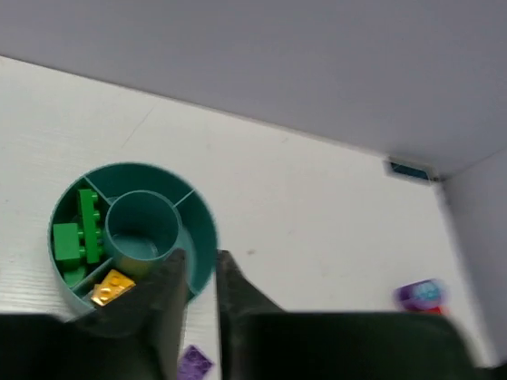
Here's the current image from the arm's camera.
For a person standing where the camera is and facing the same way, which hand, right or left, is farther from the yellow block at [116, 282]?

right

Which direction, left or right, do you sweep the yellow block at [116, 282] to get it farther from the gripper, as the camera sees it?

left

